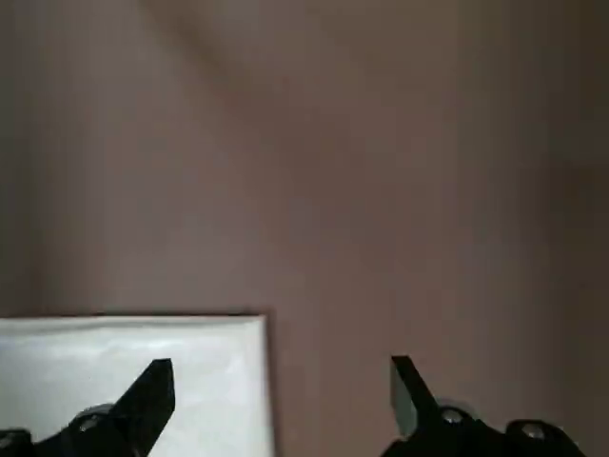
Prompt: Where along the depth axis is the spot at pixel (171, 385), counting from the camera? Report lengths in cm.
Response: 14.0 centimeters

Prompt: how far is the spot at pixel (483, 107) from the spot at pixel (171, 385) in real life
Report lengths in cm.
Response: 37.7 centimeters

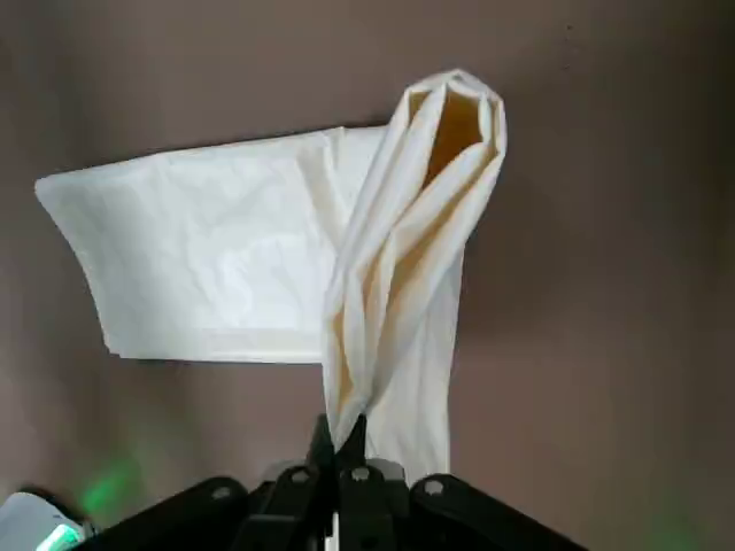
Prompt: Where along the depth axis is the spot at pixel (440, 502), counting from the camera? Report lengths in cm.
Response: 9.7 centimeters

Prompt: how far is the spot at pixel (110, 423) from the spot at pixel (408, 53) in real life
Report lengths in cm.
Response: 63.0 centimeters

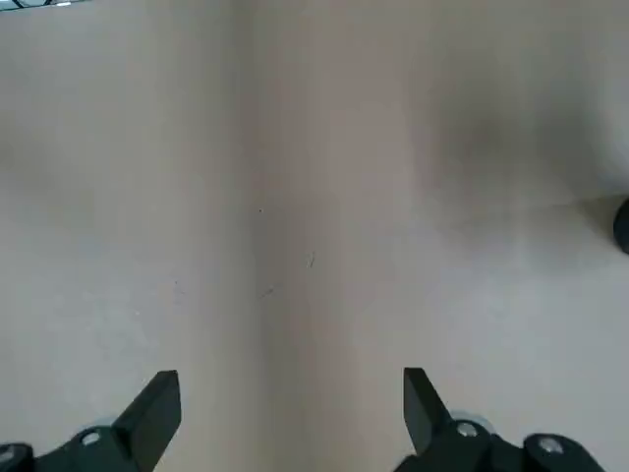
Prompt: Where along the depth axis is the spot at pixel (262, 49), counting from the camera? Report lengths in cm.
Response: 50.3 centimeters

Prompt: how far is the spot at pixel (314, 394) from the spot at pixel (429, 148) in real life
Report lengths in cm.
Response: 38.0 centimeters

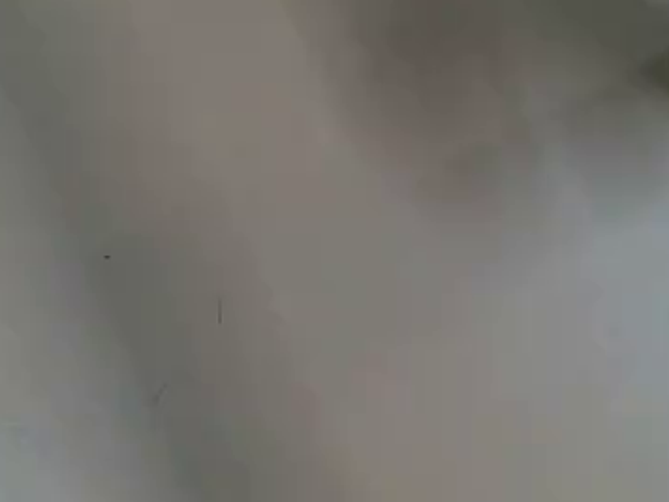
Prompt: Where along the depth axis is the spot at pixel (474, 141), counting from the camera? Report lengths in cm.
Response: 57.3 centimeters

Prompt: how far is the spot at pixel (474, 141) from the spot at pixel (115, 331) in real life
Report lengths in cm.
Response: 32.1 centimeters

